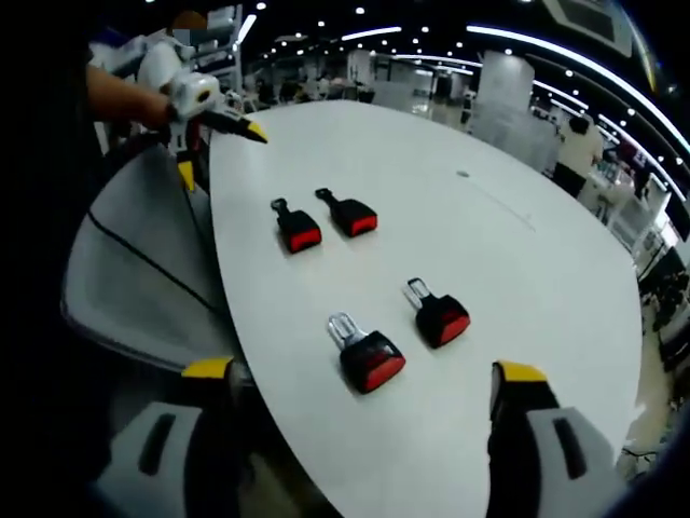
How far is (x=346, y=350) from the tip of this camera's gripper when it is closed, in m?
0.079

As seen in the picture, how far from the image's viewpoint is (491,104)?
7.618ft

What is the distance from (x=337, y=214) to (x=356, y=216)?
0.033 meters

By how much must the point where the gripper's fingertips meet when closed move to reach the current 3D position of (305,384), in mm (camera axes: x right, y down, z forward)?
(-49, 55, 71)

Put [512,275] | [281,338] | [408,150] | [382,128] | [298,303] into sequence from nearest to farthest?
[281,338] → [298,303] → [512,275] → [408,150] → [382,128]

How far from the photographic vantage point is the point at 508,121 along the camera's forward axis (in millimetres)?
2192

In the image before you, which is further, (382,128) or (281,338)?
(382,128)

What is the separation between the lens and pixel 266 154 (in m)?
0.596

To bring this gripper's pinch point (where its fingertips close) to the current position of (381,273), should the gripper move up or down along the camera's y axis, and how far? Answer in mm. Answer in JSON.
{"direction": "up", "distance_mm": 50}

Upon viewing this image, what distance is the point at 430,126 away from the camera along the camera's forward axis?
0.960 m

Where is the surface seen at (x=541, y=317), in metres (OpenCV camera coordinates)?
(0.280, 0.079, 0.245)

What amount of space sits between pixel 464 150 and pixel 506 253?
588 millimetres

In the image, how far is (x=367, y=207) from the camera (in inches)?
13.47

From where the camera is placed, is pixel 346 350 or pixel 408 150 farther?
pixel 408 150

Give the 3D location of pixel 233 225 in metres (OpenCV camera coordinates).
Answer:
(-0.209, -0.069, 0.359)

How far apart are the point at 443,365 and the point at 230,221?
39.8cm

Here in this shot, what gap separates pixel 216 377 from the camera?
70 millimetres

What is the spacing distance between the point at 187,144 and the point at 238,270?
8.15 inches

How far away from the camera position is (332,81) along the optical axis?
11.181 feet

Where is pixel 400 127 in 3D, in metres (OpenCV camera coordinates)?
(0.212, -0.604, 0.868)

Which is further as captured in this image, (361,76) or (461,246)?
(361,76)

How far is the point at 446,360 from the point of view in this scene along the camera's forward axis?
0.703 ft

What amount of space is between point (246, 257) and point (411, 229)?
10.20 inches

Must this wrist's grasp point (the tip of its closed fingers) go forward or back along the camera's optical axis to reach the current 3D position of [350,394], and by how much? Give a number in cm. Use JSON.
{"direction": "forward", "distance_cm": 6.7}

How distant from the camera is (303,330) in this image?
236 millimetres

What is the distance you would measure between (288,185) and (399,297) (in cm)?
33.8

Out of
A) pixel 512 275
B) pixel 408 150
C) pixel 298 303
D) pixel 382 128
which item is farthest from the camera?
pixel 382 128
